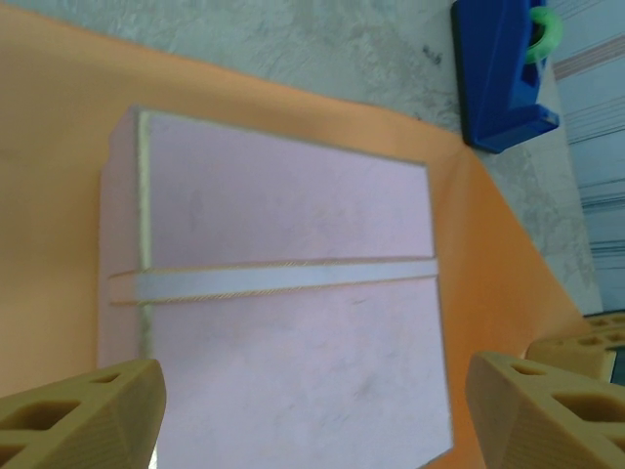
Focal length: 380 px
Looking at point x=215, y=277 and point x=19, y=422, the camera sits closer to point x=19, y=422.
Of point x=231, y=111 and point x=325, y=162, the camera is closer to point x=325, y=162.
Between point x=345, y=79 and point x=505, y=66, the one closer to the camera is point x=345, y=79.
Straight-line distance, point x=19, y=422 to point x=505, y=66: 400 millimetres.
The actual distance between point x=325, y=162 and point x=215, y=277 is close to 68 millimetres.
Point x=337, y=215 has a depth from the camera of 160 millimetres.
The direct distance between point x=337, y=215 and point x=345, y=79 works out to 157 millimetres.
